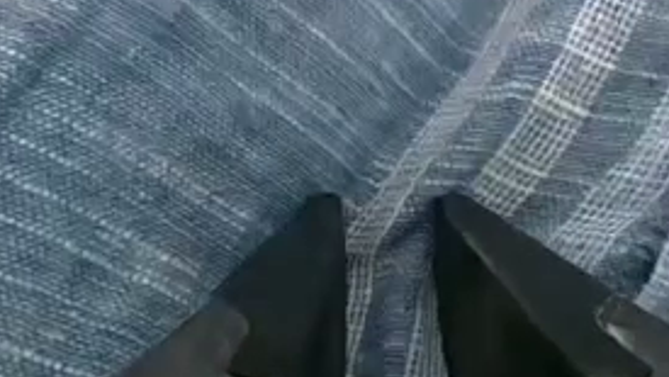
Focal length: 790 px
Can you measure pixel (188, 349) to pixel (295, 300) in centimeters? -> 1.2 centimeters
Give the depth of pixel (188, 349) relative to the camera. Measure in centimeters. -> 6.7 centimeters
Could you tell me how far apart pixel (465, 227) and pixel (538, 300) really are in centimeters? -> 2.0 centimeters
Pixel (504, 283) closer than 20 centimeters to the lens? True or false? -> true
